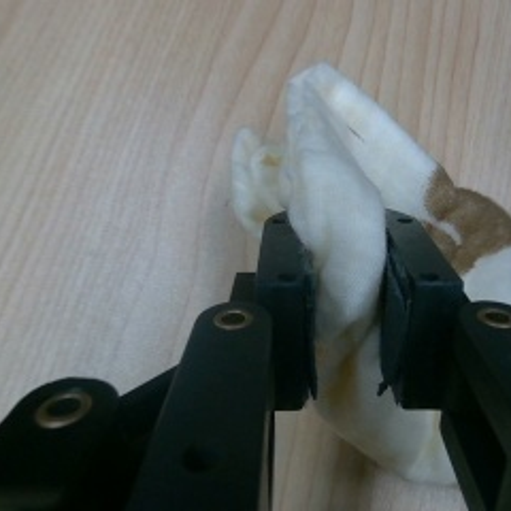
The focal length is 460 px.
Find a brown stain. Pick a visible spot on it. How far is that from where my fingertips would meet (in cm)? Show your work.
Where the fingertips would meet: at (345, 263), depth ~ 11.2 cm
Brown stain: at (490, 231), depth ~ 12.5 cm
Forward = object depth - fingertip depth = 12.5 - 11.2 = 1.3 cm
Right of the fingertips ~ 4.1 cm
Down from the fingertips ~ -0.9 cm
Straight-line distance = sqrt(forward**2 + right**2 + down**2) = sqrt(1.3**2 + 4.1**2 + (-0.9)**2) = 4.4 cm
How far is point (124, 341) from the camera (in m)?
0.127
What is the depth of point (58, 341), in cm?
12.7
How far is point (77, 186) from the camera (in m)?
0.142
